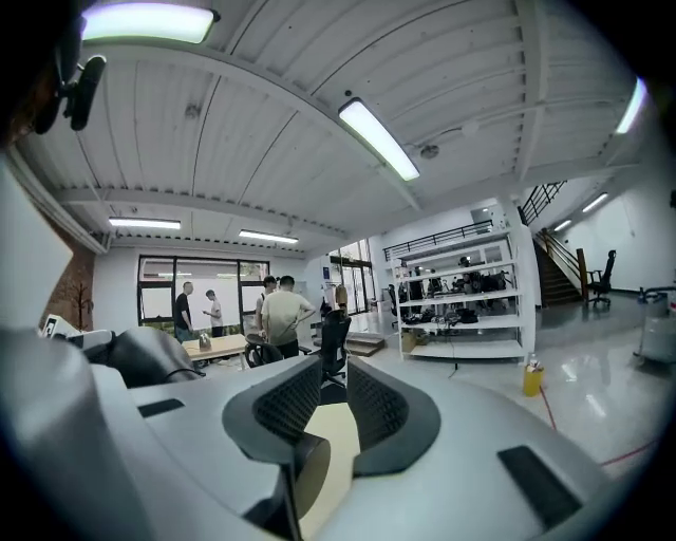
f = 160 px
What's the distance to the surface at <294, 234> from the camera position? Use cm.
381.1 cm
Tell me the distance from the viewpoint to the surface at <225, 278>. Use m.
4.010 m
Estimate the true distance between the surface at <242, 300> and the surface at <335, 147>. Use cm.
438.6 cm
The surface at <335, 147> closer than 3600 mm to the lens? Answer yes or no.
Yes
